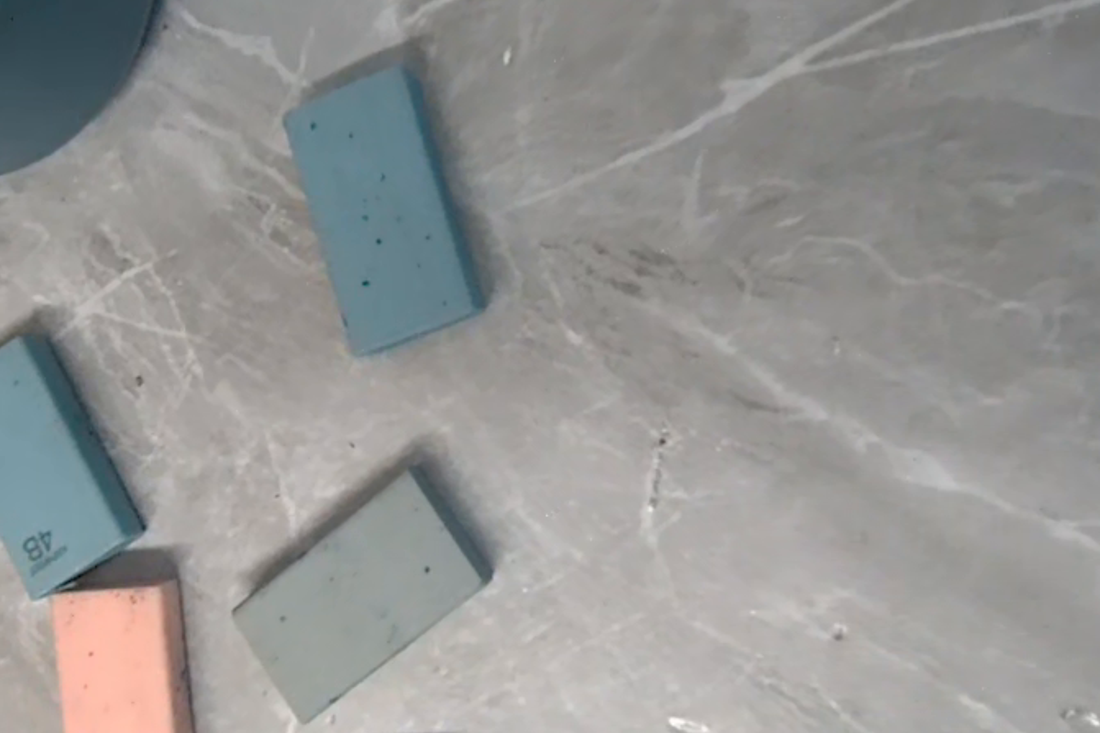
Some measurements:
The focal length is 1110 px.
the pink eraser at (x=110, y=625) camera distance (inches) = 8.6
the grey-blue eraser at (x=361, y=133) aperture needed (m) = 0.025
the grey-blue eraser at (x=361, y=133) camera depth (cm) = 20.2
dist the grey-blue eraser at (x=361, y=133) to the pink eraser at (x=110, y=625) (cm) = 10.1
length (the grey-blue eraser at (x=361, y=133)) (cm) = 4.5
